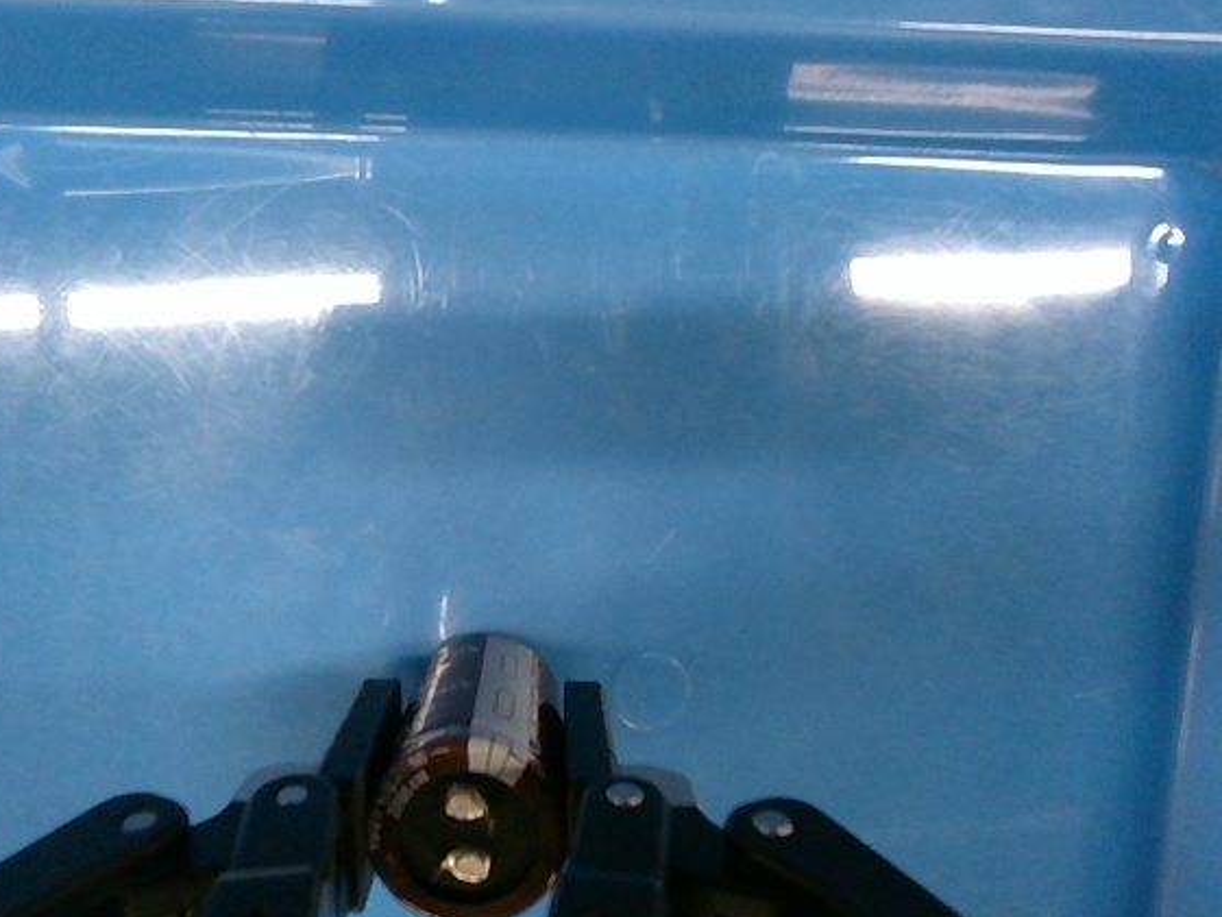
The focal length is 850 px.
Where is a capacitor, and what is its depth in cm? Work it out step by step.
Location: (469, 809)
Edge pixels: (384, 779), (563, 779)
Size in the image = 563 - 384 = 179 px
Real size: about 2.7 cm
Depth = focal length * real size / size in the image = 850 * 2.7 / 179 = 12.8 cm
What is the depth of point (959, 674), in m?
0.175
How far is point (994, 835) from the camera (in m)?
0.180
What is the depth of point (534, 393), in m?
0.164
